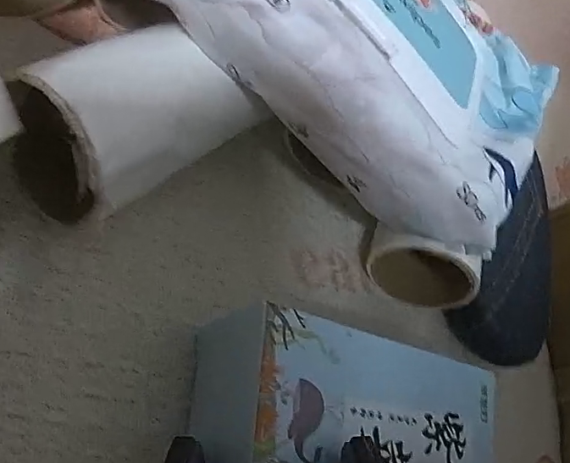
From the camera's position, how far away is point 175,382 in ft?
0.487

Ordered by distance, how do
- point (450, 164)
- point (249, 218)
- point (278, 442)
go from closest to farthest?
point (278, 442)
point (450, 164)
point (249, 218)

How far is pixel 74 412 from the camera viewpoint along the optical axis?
0.126 meters

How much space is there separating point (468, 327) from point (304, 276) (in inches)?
3.34

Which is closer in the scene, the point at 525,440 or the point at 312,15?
the point at 312,15

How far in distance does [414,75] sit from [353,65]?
0.073 feet

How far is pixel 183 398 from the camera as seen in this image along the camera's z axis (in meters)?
0.148

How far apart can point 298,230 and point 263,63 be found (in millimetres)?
82

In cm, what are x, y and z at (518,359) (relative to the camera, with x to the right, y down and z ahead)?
(11.3, 5.8, 22.8)

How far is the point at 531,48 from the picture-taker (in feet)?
1.570

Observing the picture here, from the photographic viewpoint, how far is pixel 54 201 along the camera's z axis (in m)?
0.143

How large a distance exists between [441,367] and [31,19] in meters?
0.185

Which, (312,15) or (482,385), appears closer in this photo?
(312,15)

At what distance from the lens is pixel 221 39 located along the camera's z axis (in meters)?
0.132

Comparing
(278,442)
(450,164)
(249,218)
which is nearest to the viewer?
(278,442)

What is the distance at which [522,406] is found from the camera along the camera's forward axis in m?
0.258

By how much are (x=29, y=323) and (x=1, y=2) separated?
11.2cm

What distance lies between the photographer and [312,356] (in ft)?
0.426

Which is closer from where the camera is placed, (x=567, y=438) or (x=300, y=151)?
(x=300, y=151)

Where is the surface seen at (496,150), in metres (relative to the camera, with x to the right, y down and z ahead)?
(0.069, -0.029, 0.161)

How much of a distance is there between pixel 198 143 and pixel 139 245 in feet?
0.124

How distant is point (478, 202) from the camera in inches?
5.86

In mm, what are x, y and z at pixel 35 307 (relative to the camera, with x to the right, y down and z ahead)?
(-68, 19, 130)
